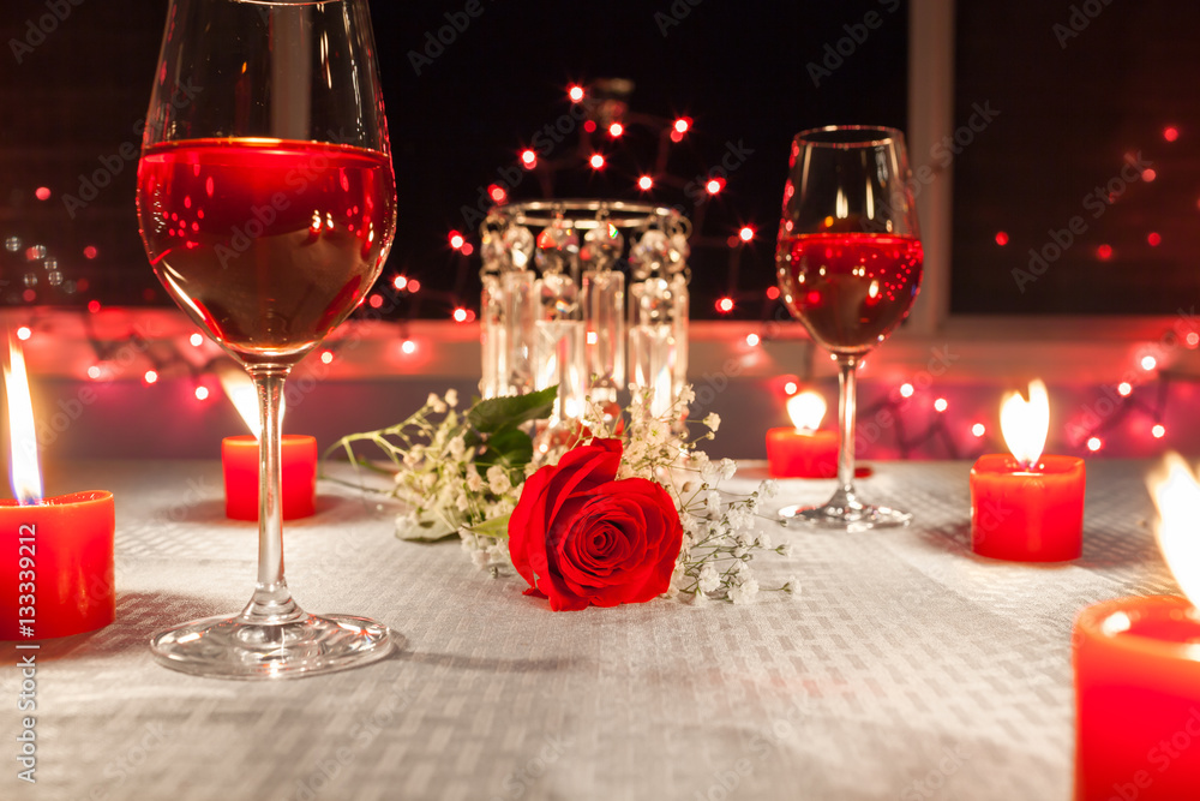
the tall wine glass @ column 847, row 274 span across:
6.7 cm
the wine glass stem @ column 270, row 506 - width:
0.8 cm
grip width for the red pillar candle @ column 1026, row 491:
4.4 cm
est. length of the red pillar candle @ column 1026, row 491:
7.0 cm
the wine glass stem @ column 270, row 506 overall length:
8.2 cm
